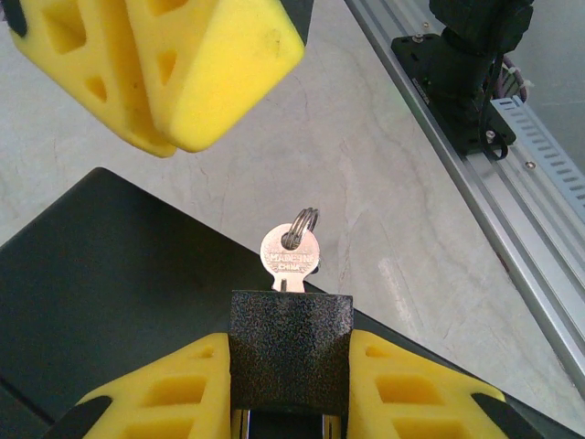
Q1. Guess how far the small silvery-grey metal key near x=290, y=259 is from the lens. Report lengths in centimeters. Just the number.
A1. 9.7

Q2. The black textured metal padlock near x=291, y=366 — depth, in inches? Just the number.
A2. 3.3

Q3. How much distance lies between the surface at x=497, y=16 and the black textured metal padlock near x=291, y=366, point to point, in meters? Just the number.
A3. 0.363

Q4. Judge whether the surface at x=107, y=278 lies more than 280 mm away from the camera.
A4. no

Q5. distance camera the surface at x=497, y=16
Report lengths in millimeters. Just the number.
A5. 312

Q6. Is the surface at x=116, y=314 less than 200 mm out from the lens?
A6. yes

